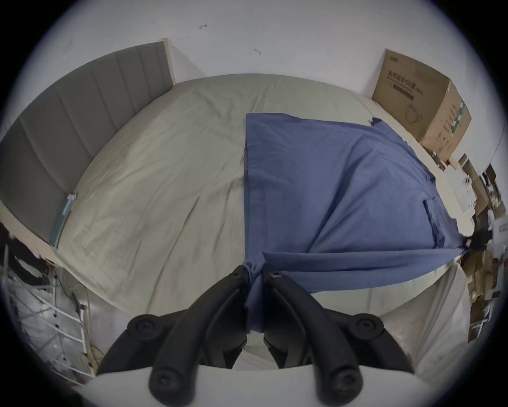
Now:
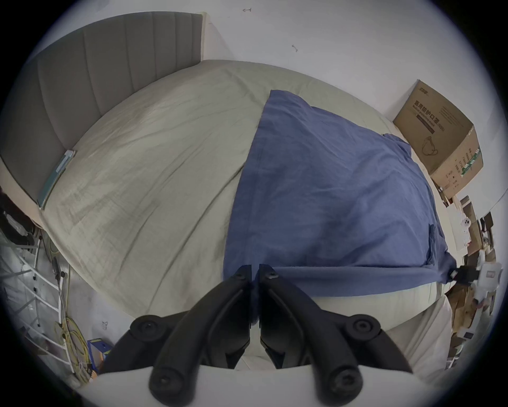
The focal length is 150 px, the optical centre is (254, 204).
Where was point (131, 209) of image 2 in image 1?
[129, 235]
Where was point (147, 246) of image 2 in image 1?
[144, 261]
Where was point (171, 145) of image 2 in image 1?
[153, 176]
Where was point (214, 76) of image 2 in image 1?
[185, 100]
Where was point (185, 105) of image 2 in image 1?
[161, 136]
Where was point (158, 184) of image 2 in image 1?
[147, 211]
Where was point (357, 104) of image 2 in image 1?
[329, 91]
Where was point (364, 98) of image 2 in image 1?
[338, 83]
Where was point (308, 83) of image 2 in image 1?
[276, 84]
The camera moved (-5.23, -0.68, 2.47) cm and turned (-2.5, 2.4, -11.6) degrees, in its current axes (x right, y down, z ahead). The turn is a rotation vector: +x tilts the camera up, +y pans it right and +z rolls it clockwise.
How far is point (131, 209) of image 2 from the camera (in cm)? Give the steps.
Same point in image 1: (129, 235)
Lens distortion: too large to triangulate
Depth by eye ≈ 14.3 cm
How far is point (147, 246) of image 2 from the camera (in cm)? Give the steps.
Same point in image 1: (144, 261)
Lens distortion: too large to triangulate
Depth by eye ≈ 12.8 cm
